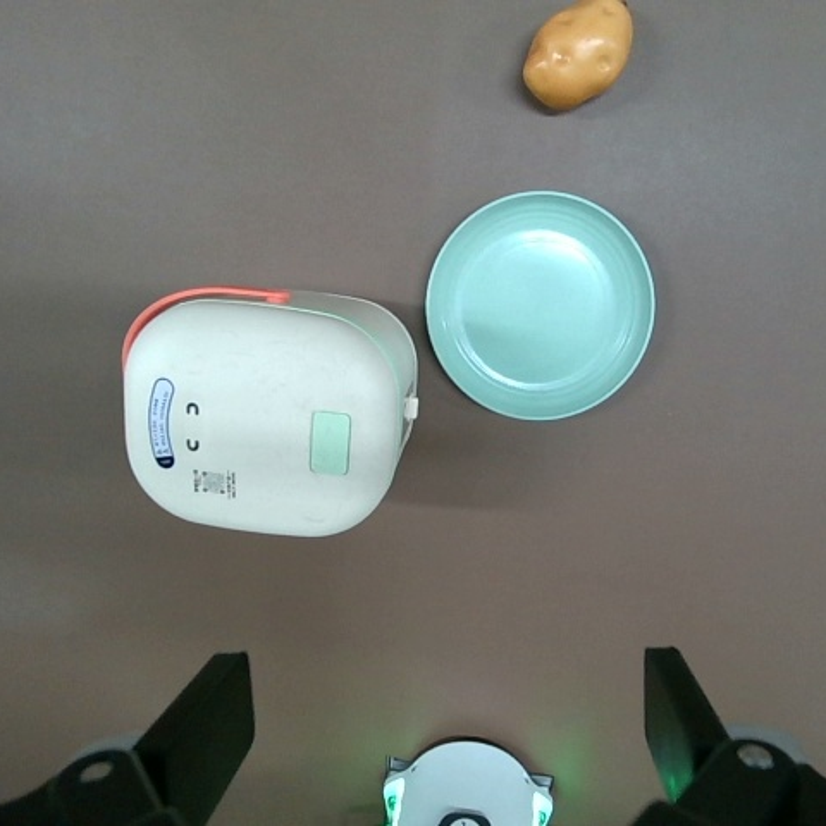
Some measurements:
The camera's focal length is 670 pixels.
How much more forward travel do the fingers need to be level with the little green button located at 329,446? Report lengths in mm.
292 mm more.

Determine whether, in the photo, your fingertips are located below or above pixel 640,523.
The fingertips appear below pixel 640,523 in the photo.

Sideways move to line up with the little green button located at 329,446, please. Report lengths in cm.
Something like 10.4 cm left.

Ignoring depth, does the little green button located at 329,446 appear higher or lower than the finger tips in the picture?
In the picture, the little green button located at 329,446 appears higher than the finger tips.

